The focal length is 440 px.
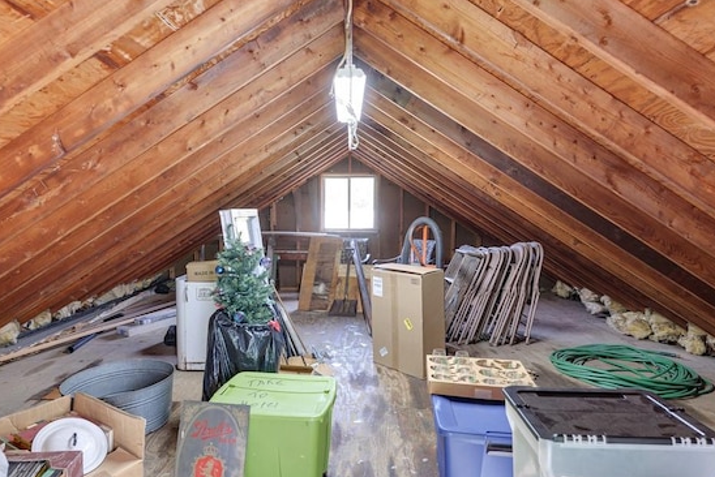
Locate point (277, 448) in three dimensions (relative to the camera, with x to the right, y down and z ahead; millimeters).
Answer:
(-350, 913, 1932)

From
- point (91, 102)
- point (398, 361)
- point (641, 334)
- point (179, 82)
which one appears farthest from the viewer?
point (641, 334)

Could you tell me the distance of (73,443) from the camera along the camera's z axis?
1.84 metres

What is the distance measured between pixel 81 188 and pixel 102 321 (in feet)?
10.5

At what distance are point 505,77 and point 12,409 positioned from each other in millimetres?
3758

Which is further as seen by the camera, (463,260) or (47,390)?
(463,260)

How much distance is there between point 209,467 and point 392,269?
2172 mm

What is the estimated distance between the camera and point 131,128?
2.32 m

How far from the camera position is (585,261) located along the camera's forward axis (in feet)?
15.8

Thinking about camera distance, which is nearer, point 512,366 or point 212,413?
point 212,413

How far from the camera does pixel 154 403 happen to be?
8.61ft

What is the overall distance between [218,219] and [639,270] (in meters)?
4.75

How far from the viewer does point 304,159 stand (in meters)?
5.70

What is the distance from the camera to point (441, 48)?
7.96 ft

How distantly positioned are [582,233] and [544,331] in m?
1.93

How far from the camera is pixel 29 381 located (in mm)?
3439

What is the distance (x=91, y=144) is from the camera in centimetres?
221

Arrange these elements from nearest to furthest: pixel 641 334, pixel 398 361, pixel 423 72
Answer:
pixel 423 72, pixel 398 361, pixel 641 334

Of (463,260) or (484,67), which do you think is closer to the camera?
(484,67)

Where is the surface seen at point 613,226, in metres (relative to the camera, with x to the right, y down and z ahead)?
(1.84, -0.09, 3.23)

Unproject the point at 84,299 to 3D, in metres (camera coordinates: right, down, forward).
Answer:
(-3.28, 0.72, 5.20)

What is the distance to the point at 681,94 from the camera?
1.46 meters

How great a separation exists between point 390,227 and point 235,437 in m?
6.42
